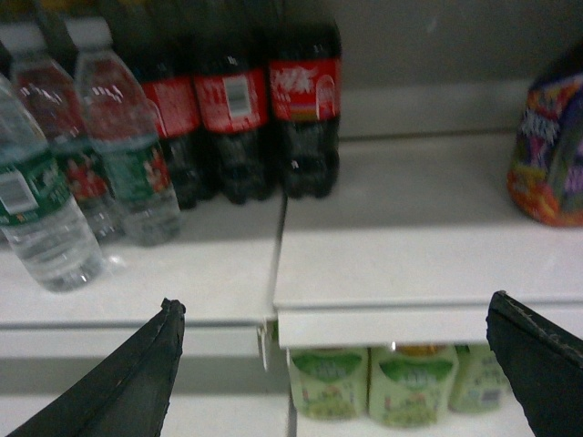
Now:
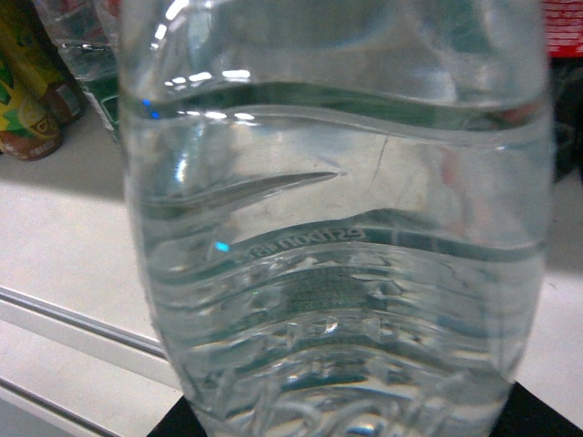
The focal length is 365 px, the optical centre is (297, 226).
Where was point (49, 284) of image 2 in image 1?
out of view
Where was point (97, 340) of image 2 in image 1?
out of view
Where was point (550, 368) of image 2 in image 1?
[240, 277]
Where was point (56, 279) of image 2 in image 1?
out of view
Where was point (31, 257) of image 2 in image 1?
out of view
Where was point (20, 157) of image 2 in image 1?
out of view
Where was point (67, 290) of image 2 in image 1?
out of view
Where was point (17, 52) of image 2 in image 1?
out of view
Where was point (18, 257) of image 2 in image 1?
out of view
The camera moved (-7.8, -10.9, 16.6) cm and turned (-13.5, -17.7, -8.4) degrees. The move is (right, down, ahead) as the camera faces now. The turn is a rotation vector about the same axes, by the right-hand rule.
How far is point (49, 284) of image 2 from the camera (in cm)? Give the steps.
Same point in image 1: out of view, so can't triangulate
Estimated depth ≈ 29.0 cm
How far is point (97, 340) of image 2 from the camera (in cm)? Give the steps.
Same point in image 1: out of view, so can't triangulate
Estimated depth ≈ 25.6 cm
